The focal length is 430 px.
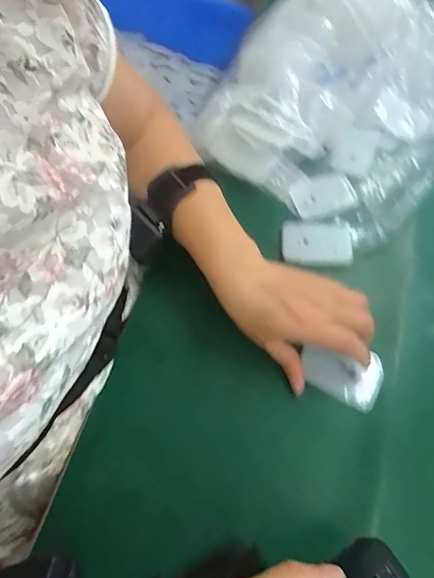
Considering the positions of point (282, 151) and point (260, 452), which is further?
point (282, 151)

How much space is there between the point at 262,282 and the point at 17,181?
0.19 meters

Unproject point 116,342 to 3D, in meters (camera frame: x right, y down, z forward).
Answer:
(-0.088, 0.047, 0.383)

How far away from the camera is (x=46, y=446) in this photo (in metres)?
0.35

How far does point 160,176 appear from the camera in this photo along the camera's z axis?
37.8 cm

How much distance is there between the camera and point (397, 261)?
1.347ft

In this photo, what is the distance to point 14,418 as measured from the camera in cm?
24.1

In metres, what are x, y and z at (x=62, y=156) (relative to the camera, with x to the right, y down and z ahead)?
(-0.085, -0.074, 0.241)

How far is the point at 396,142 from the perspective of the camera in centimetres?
46.4

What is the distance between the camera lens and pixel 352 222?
0.43m

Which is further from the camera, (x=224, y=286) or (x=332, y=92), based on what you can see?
(x=332, y=92)

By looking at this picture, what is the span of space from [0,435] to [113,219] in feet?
0.44

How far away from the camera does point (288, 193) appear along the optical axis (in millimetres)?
443

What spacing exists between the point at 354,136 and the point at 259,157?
0.12 meters

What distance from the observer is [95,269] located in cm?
26.1

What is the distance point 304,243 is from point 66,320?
0.25 metres

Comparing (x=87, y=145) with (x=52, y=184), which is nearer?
(x=52, y=184)

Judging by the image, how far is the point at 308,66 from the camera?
0.45 meters

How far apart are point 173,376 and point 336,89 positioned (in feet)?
1.11

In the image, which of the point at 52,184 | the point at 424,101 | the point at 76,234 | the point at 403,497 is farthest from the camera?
the point at 424,101

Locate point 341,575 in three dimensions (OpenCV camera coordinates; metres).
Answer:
(0.068, 0.157, 0.232)

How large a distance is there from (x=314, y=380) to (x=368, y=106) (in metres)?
0.30

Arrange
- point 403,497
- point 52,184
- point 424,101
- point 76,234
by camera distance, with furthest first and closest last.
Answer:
point 424,101 → point 403,497 → point 76,234 → point 52,184
